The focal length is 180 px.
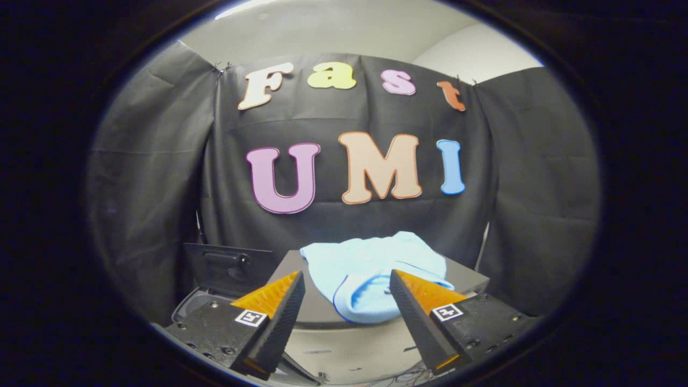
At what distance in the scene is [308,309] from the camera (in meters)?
0.177

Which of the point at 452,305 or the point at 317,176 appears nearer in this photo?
the point at 452,305

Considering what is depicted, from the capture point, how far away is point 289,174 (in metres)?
0.598

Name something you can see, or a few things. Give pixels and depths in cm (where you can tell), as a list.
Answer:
- grey raised platform (467, 279): 19.7 cm
- dark upright lid (226, 266): 38.8 cm
- light blue garment (371, 271)

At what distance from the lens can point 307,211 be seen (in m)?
0.620

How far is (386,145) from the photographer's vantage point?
2.134 feet

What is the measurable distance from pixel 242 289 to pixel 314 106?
796 millimetres

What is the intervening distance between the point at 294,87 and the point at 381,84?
392mm

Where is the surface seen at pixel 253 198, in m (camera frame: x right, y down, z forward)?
(-0.351, -0.011, 0.586)

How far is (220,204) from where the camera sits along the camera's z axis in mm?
566

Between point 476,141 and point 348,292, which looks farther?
point 476,141

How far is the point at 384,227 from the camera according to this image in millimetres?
673

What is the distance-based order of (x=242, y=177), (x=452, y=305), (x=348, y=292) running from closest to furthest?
(x=452, y=305) → (x=348, y=292) → (x=242, y=177)

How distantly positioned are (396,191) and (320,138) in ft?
1.212

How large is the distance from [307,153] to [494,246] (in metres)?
1.205

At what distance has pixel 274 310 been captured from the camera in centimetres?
7.3

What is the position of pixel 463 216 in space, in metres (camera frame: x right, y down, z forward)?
(0.577, 0.094, 0.749)

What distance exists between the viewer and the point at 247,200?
583mm
